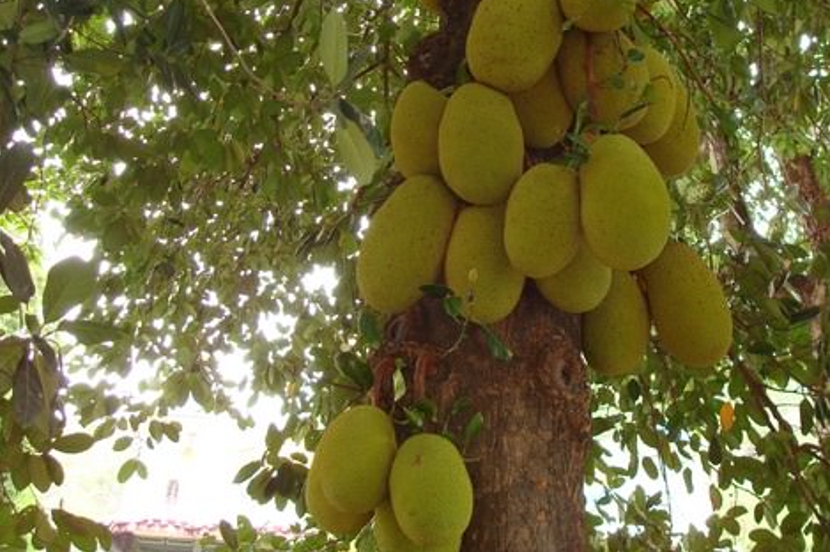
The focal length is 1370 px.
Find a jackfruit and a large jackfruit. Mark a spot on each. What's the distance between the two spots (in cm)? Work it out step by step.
Jackfruit: at (406, 245), depth ~ 320.0 cm
Large jackfruit: at (623, 204), depth ~ 309.0 cm
Gap across the image ~ 50.9 cm
Depth gap = 320.0 - 309.0 = 11.0 cm
Distance = sqrt(gap across the image**2 + depth gap**2) = sqrt(50.9**2 + 11.0**2) = 52.1 cm
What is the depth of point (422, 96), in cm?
339.6
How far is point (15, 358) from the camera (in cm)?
262.3
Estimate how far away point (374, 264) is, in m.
3.201
